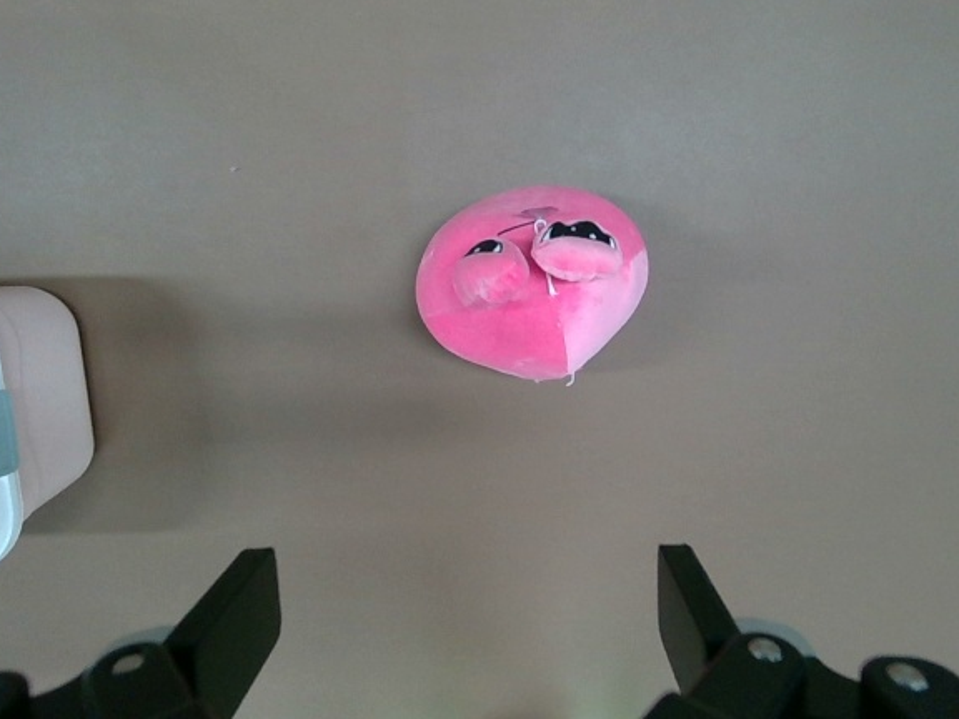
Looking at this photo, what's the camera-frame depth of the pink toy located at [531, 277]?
approx. 439 millimetres
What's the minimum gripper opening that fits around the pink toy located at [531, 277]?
approx. 165 millimetres
